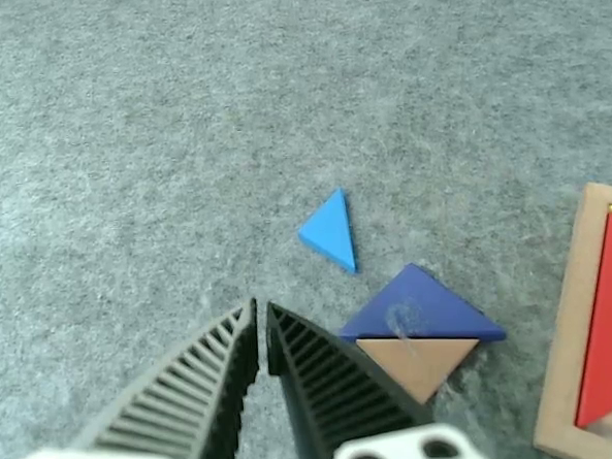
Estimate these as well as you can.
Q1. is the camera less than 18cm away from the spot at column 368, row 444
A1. yes

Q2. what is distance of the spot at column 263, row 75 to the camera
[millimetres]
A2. 299mm

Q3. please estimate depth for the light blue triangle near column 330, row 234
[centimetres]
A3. 22.1cm

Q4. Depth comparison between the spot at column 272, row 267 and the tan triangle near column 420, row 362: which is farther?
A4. the spot at column 272, row 267

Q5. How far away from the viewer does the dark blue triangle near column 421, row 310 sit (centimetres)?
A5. 18.8cm

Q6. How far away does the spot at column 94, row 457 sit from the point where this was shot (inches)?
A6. 2.8in

